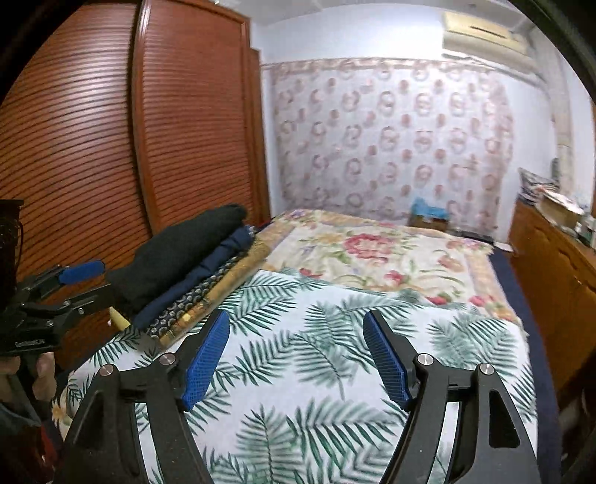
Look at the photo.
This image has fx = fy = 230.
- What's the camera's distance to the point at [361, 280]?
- 83.1 cm
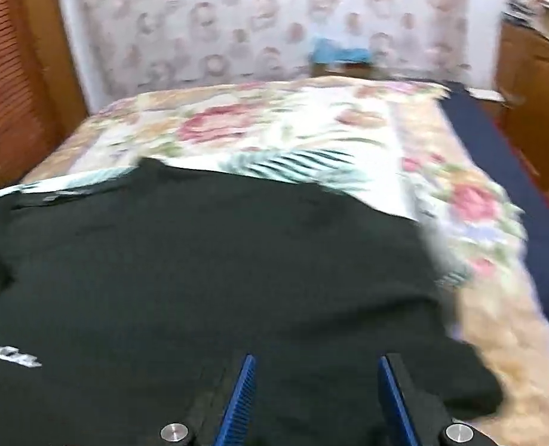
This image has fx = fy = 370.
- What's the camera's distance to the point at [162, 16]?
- 172.5 cm
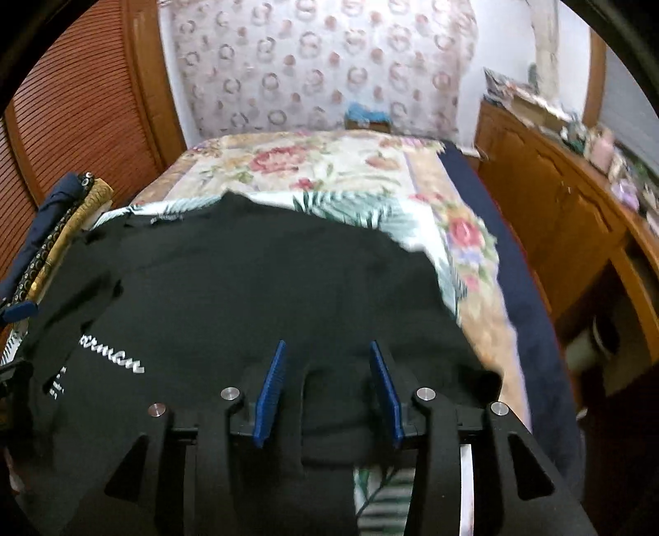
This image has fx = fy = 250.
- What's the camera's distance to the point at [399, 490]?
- 10.0 cm
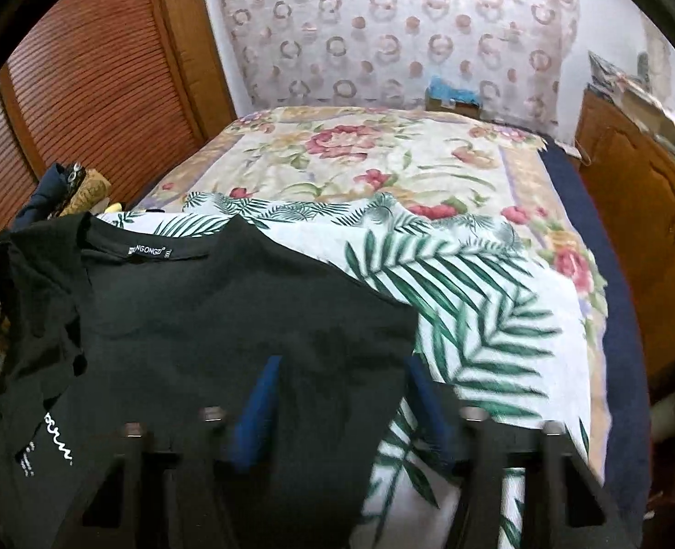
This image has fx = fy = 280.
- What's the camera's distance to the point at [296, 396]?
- 10.3 cm
